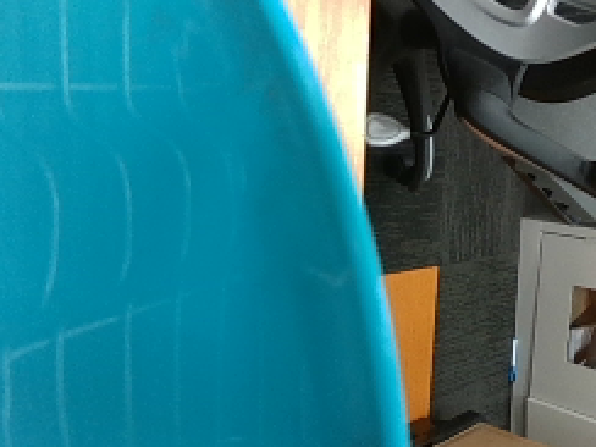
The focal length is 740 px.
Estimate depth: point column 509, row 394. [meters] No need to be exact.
Its depth is about 1.9 metres.
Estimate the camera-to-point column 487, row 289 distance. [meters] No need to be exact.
1.8 metres.
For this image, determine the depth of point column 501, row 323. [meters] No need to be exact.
1.8 metres.
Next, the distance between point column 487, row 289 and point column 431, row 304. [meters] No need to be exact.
0.2 metres or so.
